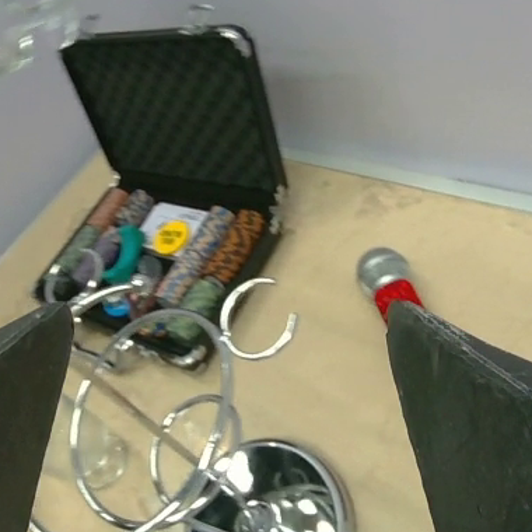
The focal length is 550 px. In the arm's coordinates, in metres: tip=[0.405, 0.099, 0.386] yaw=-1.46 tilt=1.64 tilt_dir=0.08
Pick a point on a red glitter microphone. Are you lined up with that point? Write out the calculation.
Red glitter microphone: at (382, 270)
Going straight down, the gripper lands: below the picture
Gap right in the picture ≈ 0.028 m
Gap up in the picture ≈ 0.255 m
Picture right, in the arm's axes = (cos(yaw), sin(yaw)) = (cos(-1.46), sin(-1.46)) = (0.111, -0.994)
Picture up, in the arm's axes = (-sin(yaw), cos(yaw)) = (0.994, 0.111)
Move = gap right × picture right + gap up × picture up = 0.028 × (0.111, -0.994) + 0.255 × (0.994, 0.111) = (0.257, 0.000) m
Goal = tip + move = (0.405, 0.099) + (0.257, 0.000) = (0.662, 0.099) m
Distance to move = √(0.257² + 0.000²) = 0.257 m
Lined up (within 0.02 m)? 0.257 ≥ 0.02, so no
